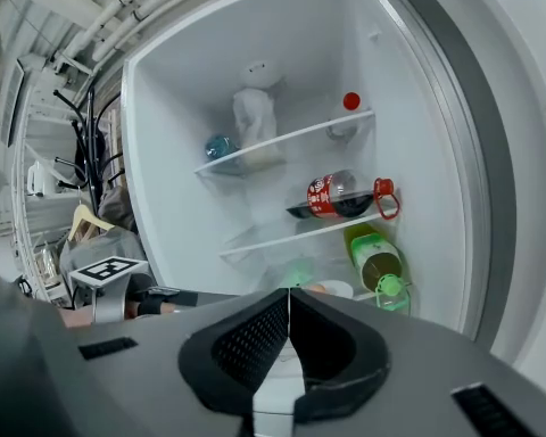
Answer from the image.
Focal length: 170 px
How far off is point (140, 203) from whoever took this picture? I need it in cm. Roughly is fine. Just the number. 25
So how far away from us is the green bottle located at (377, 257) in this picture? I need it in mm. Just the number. 305
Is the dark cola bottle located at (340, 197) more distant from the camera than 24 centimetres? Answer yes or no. yes
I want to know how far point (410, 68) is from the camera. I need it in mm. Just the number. 136
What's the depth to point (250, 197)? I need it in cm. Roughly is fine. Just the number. 66
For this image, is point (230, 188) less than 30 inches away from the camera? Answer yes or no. yes
